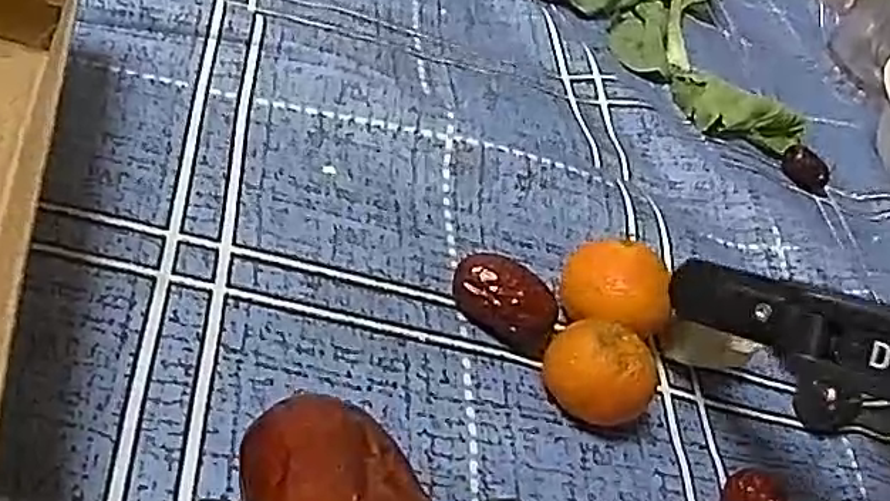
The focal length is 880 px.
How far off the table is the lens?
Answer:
16.7 centimetres
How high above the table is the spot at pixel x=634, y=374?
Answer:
1.9 centimetres
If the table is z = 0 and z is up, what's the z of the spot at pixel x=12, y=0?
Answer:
1.6 centimetres
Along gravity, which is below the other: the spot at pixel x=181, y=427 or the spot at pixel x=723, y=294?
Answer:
the spot at pixel x=181, y=427
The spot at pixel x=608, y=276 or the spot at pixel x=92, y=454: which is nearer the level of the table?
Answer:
the spot at pixel x=92, y=454
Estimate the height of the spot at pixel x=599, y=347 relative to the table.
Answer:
2.0 centimetres
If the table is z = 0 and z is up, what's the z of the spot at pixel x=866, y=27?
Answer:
4.3 centimetres
